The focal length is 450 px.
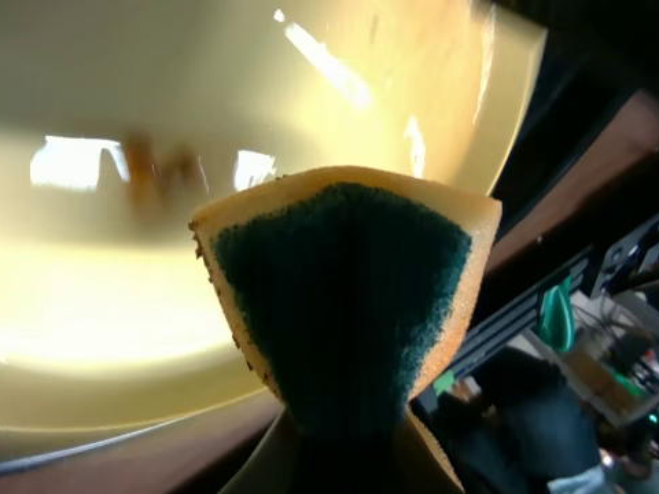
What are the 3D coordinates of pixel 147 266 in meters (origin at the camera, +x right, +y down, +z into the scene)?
(-0.051, 0.006, 0.127)

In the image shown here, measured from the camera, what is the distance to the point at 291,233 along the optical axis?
0.068 meters

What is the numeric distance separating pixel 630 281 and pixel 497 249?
12.2 cm

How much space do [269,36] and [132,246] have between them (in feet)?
0.214

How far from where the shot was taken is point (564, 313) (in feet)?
0.918

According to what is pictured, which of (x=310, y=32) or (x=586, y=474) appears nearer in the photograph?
(x=310, y=32)

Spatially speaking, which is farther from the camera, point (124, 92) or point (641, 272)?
point (641, 272)

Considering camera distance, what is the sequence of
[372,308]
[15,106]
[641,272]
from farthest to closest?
1. [641,272]
2. [15,106]
3. [372,308]

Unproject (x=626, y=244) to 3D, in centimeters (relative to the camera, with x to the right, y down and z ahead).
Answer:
(18.5, -0.1, 27.0)

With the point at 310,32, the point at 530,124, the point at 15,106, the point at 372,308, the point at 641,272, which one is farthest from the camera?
the point at 641,272

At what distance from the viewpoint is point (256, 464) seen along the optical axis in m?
0.061

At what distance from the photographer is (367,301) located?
66 millimetres

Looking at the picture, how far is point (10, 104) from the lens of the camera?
0.089m

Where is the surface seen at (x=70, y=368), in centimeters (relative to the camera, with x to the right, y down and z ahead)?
(-7.5, 3.5, 13.0)

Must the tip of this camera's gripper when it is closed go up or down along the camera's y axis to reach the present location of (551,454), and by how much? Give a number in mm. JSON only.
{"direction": "down", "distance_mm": 426}

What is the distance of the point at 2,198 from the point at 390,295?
8.8cm

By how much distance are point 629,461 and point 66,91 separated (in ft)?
4.774

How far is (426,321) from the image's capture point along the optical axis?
0.219 ft

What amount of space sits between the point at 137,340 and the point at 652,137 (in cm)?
30.1

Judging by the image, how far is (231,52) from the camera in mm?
106

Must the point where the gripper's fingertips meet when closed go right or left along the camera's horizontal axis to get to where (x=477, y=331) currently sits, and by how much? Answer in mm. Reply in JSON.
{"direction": "right", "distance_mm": 87}

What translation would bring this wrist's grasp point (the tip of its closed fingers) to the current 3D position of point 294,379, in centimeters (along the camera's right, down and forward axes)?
(-0.7, -1.4, -2.8)

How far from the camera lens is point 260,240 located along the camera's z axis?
68mm

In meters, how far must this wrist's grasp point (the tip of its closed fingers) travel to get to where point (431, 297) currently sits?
0.041

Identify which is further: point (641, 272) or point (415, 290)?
point (641, 272)

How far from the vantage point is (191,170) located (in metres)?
0.118

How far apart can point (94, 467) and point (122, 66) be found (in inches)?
6.53
